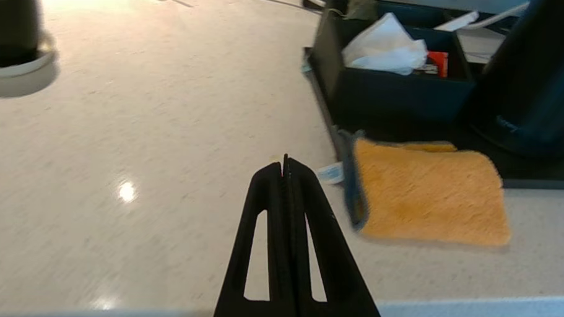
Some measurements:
[request] Set the gripper width for the orange cloth: how wide is it? (Unit: m) Reply in plain English.
[reply] Width-wise, the orange cloth comes in at 0.16 meters.
[request] Tell me the distance from the viewpoint to the kettle. (Unit: m) Reply in plain English.
[reply] The depth of the kettle is 0.41 meters.
[request] What's the depth of the orange cloth in this frame? (Unit: m) Reply in plain English.
[reply] Looking through the camera, the orange cloth is about 0.38 meters away.
